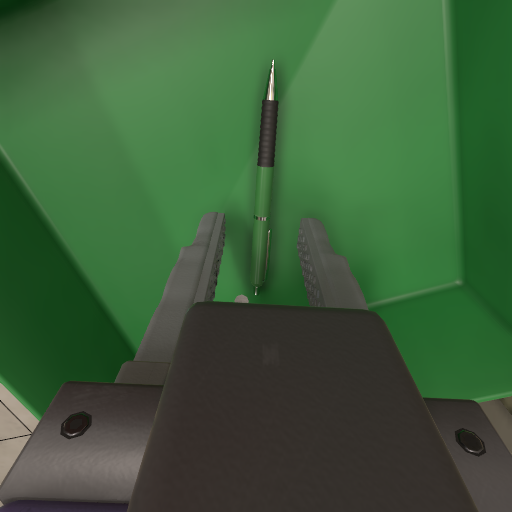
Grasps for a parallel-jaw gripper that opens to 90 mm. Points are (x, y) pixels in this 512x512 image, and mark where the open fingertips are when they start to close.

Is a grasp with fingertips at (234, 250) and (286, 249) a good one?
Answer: Yes

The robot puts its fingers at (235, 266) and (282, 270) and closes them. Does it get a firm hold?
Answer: No

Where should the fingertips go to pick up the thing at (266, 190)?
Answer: [[236, 194], [289, 196]]

